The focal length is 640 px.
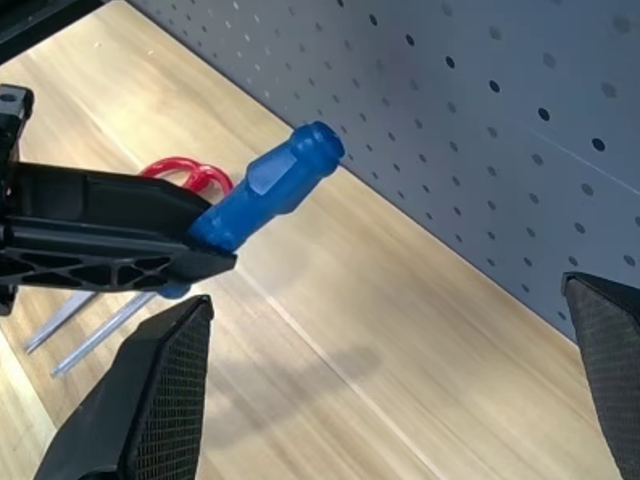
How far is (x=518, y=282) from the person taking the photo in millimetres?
335

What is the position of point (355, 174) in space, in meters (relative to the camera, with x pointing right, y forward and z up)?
(0.024, 0.425, 0.043)

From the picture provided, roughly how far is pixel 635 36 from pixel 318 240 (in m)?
0.236

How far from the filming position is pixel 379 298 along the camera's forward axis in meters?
0.368

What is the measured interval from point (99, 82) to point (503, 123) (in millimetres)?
381

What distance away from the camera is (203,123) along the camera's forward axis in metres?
0.484

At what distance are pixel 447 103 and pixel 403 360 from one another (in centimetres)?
13.8

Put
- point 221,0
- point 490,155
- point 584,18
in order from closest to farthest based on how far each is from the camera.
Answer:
point 584,18
point 490,155
point 221,0

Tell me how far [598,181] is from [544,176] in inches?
1.07

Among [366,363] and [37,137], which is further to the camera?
[37,137]

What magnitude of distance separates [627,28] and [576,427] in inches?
7.52

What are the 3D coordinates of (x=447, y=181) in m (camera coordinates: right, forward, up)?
(0.067, 0.330, 0.030)

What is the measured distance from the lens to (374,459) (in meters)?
0.312

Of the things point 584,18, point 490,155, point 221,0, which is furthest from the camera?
point 221,0

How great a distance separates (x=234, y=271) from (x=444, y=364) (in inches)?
5.62

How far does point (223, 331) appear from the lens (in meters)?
0.375

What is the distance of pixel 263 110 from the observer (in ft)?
1.567

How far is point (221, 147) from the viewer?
466mm

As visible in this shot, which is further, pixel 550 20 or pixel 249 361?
pixel 249 361

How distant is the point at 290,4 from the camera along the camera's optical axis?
349 millimetres

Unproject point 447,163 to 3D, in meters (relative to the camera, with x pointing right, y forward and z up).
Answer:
(0.065, 0.321, 0.038)

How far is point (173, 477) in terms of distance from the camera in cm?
9.9

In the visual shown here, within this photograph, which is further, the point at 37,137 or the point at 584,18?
the point at 37,137
